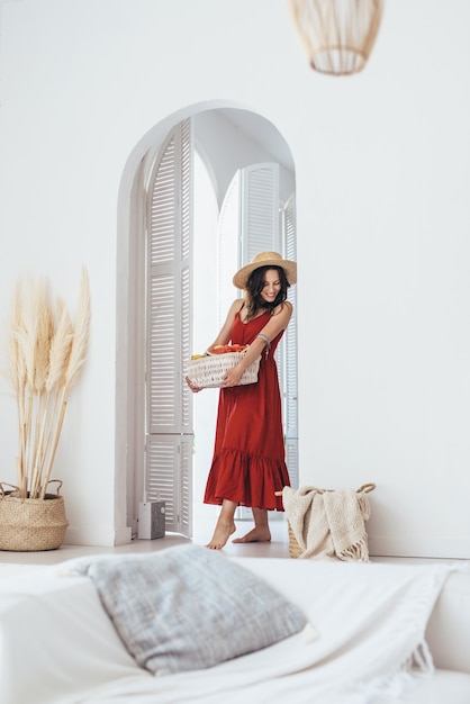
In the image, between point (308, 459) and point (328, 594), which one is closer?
point (328, 594)

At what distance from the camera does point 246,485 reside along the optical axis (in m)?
4.59

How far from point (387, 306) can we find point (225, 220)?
3.11 m

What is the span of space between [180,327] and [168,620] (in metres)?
3.75

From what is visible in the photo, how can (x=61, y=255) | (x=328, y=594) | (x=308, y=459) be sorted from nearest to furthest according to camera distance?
(x=328, y=594) < (x=308, y=459) < (x=61, y=255)

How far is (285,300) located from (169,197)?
114 cm

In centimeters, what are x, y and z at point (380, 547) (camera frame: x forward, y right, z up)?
(408, 70, -93)

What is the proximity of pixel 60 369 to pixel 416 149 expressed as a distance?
7.39 ft

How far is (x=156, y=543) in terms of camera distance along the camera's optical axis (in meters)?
4.77

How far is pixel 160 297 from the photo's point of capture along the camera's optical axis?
17.7ft

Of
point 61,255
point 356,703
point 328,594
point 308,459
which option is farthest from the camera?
point 61,255

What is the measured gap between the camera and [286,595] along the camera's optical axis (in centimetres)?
184

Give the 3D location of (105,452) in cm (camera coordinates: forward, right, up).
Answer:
(481, -73, -57)

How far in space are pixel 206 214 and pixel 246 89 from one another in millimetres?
2637

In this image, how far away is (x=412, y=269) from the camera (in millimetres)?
4184

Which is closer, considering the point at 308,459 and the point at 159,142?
the point at 308,459

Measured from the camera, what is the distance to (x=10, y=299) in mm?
5109

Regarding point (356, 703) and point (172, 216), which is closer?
point (356, 703)

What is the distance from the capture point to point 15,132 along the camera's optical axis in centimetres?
532

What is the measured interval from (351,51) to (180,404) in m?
3.75

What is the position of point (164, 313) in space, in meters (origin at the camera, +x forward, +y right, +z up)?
(5.37, -0.44, 0.24)

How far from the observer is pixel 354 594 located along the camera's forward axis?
70.7 inches

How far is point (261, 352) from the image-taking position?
15.1 feet
